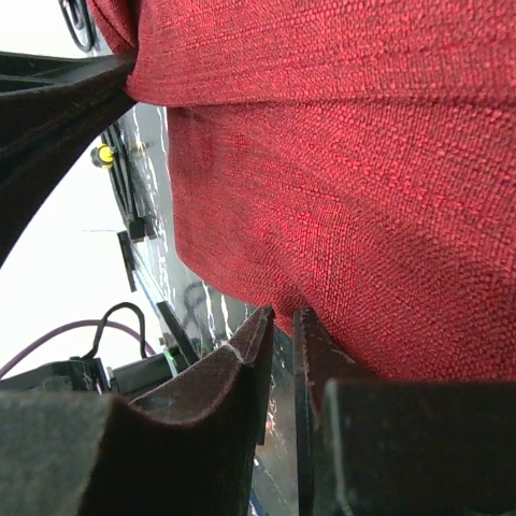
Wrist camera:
L/R of the cloth at column 467, row 166 w.r.t. gripper - Right.
depth to the cloth at column 467, row 166 - 73 mm.
